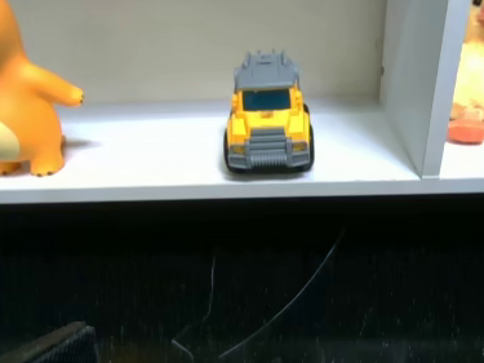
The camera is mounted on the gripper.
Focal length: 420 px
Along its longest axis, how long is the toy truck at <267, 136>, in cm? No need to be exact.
9 cm
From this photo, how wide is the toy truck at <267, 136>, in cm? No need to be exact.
5 cm
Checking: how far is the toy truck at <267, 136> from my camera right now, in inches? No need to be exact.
11 in
